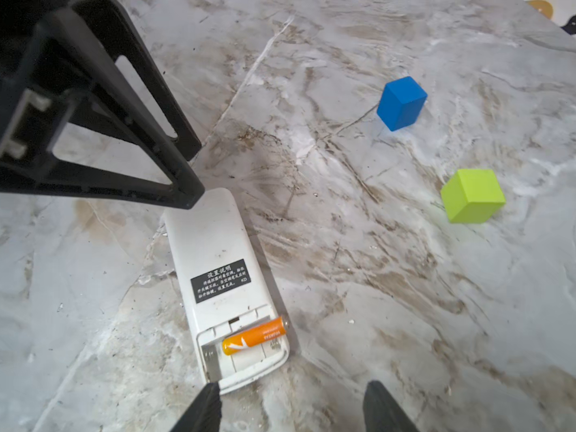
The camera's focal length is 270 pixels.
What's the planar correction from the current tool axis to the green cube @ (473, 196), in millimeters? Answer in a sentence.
The in-plane displacement from the gripper axis to the green cube @ (473, 196) amounts to 139 mm to the right and 22 mm up.
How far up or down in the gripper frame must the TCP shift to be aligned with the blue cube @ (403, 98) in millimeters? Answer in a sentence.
In tool coordinates, the vertical delta from the gripper's pointing axis to the blue cube @ (403, 98) is 83 mm up.
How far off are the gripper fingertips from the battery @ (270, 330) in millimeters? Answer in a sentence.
Measured at the fingertips, my distance to the battery @ (270, 330) is 72 mm.
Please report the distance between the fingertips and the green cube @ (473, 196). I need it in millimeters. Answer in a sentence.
The green cube @ (473, 196) is located 195 mm from the end effector's fingertips.
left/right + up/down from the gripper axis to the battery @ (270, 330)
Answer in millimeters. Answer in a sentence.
The in-plane displacement from the gripper axis to the battery @ (270, 330) amounts to 11 mm to the left and 32 mm down.
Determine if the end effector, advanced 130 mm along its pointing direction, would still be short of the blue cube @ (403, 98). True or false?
true
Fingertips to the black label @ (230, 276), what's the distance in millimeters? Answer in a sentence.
The distance from the fingertips to the black label @ (230, 276) is 102 mm.
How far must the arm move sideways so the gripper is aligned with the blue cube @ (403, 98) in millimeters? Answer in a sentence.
Centering the tool tip on the blue cube @ (403, 98) calls for a sideways translation of 104 mm to the right.
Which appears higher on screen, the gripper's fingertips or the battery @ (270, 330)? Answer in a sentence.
The battery @ (270, 330) is higher in the image.
